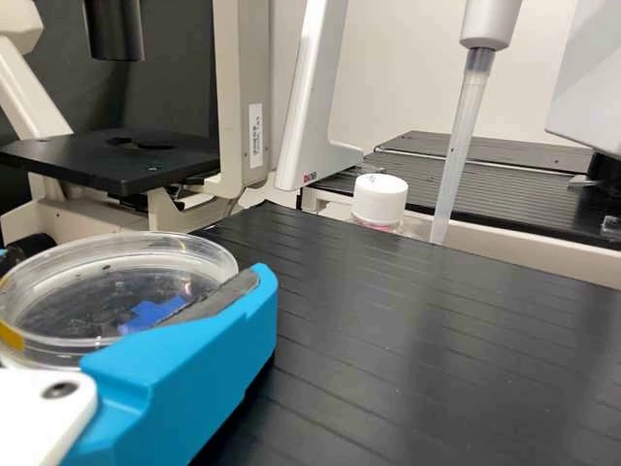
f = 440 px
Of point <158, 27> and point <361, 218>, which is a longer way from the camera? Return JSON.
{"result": "point <158, 27>"}
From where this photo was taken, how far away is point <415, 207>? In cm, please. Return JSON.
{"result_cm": 40.8}
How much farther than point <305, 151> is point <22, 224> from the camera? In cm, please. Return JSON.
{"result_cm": 8.5}
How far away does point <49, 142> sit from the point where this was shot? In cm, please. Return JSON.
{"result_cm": 46.7}
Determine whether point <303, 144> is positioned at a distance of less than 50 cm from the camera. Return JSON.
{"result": true}
